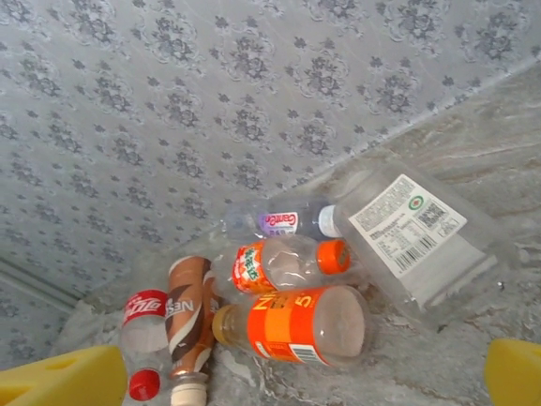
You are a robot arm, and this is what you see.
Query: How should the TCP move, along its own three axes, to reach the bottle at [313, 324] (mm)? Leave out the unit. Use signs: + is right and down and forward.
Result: [8, 100, 129]
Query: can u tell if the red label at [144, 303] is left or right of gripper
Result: left
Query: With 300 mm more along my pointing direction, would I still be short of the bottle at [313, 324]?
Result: No.
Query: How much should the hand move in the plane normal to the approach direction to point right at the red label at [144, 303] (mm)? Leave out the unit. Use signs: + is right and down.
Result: [-190, 207]
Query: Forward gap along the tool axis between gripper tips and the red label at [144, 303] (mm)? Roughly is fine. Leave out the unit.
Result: 290
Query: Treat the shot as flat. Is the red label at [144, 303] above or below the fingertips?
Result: Above.
